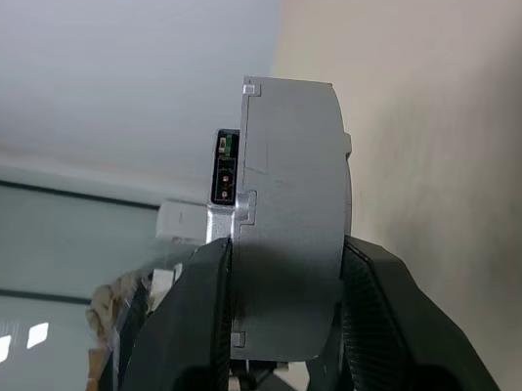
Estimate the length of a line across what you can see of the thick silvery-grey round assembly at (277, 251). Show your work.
Real size ~ 7.6 cm
Endpoints: (271, 358), (287, 79)
Size in the image = sqrt((287 - 271)**2 + (358 - 79)**2) = 279 px
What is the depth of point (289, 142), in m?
0.097
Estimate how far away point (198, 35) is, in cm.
90.1
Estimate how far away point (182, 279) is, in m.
0.075
